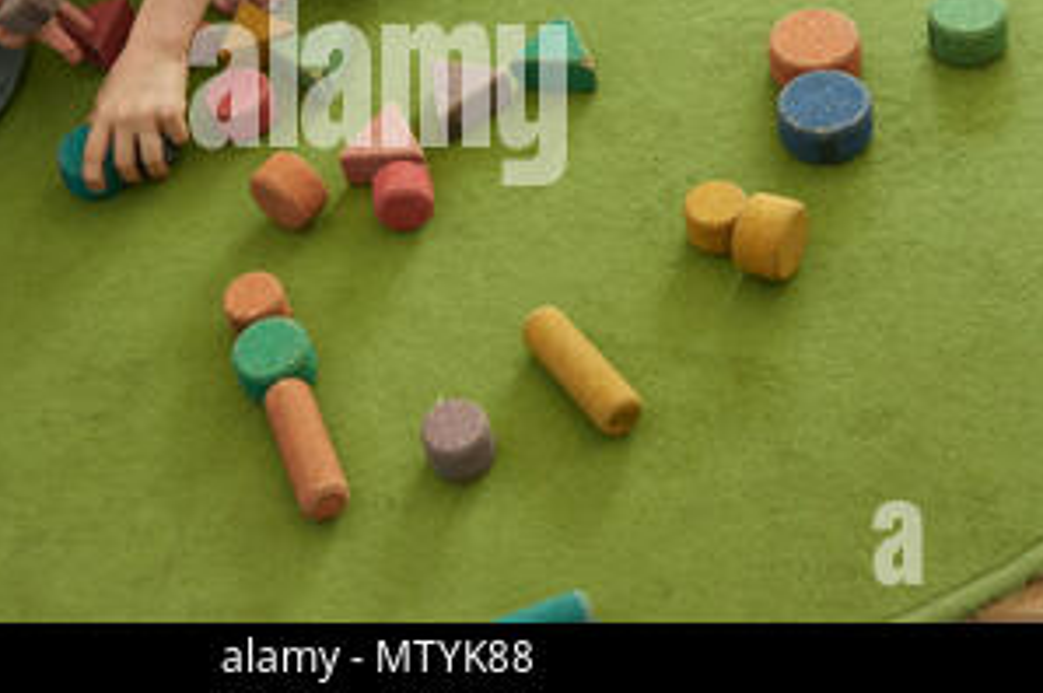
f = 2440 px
What's the straight distance from the orange cylindrical block at pixel <306, 449> over to the blue cylindrical block at pixel <824, 117>? 1.1 feet.
What's the straight distance from the yellow cylindrical block at pixel <582, 372> over to the point at <365, 491>? 0.4 feet.
What's the straight distance from the point at <848, 414> over to the point at <988, 75>? 0.8 feet.
How far is the orange cylindrical block at pixel <306, 449> from where the picture was taken? 4.2 feet.
What's the z-distance of the yellow cylindrical block at pixel <582, 372> from the camera? 4.2 feet.
Looking at this photo, what's the depth of the blue cylindrical block at pixel <824, 117>? 4.4 feet.
